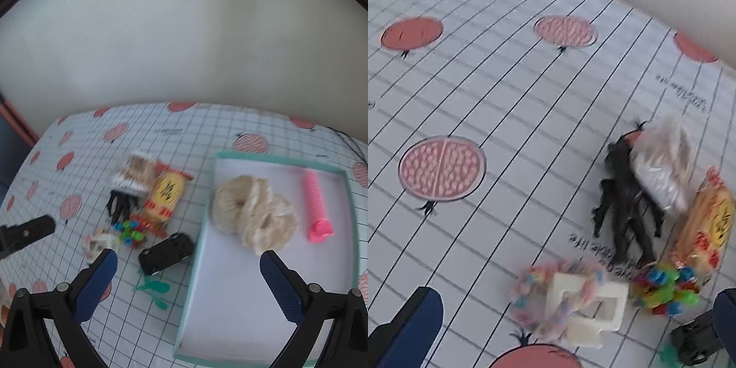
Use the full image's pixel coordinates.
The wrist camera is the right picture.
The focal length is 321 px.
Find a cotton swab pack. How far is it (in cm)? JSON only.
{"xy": [663, 164], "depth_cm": 22.2}
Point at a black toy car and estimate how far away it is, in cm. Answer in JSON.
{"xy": [695, 339], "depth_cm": 20.8}
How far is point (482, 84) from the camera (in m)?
0.279
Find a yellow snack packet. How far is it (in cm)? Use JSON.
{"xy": [705, 235], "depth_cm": 23.4}
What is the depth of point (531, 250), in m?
0.233
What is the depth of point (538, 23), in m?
0.328
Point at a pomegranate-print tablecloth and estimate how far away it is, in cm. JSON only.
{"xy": [368, 133], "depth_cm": 23.4}
